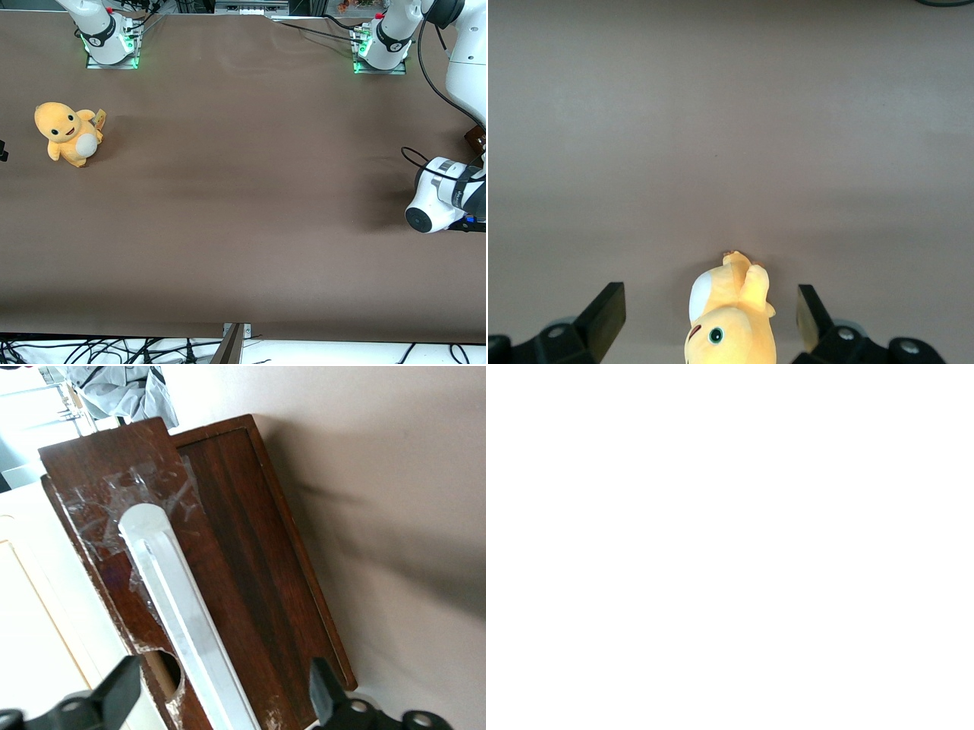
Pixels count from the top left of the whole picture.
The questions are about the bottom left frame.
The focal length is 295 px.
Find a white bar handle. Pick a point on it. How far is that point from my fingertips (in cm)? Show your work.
Where the fingertips would meet: pixel (223, 646), depth ≈ 16.3 cm
White bar handle: pixel (179, 617), depth ≈ 21.0 cm
Forward = object depth − fingertip depth = 21.0 − 16.3 = 4.7 cm
Right of the fingertips ≈ -3.5 cm
Down from the fingertips ≈ -0.6 cm
Straight-line distance = √(forward² + right² + down²) = √(4.7² + (-3.5)² + (-0.6)²) = 5.9 cm
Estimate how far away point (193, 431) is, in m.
0.287
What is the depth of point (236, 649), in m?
0.280
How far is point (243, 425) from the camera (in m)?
0.305
